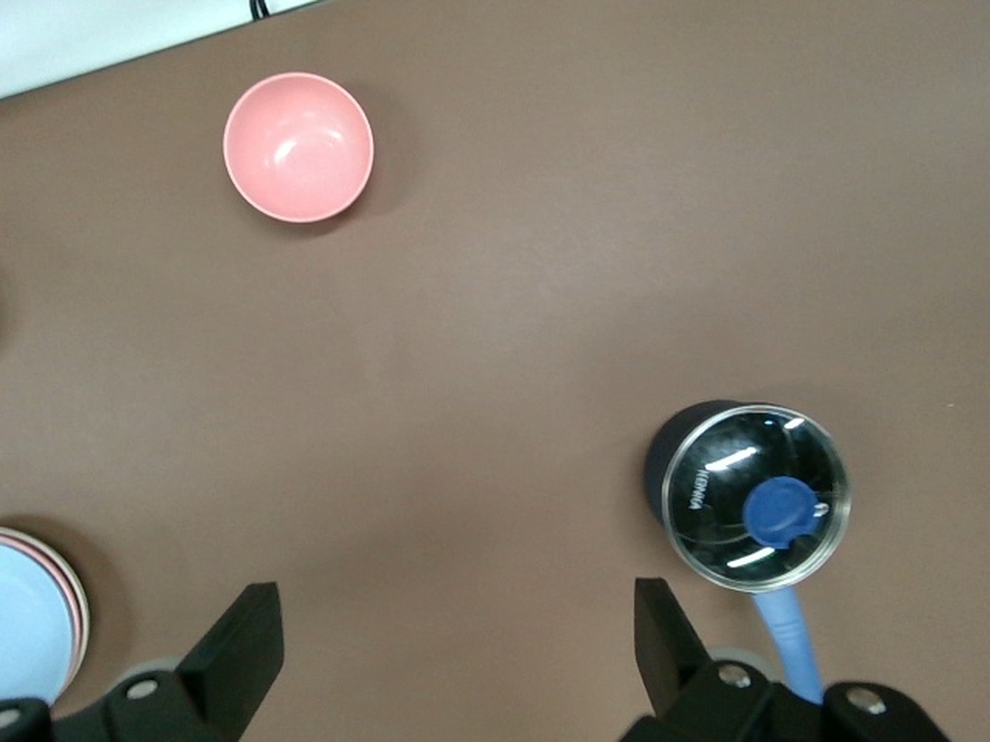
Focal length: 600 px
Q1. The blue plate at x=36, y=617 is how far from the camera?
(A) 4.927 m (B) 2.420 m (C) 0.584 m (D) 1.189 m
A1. C

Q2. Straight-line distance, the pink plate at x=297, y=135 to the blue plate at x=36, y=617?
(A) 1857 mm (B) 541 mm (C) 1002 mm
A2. B

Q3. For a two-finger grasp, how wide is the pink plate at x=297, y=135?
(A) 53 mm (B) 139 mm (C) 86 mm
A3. B

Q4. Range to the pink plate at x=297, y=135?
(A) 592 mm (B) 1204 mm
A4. A

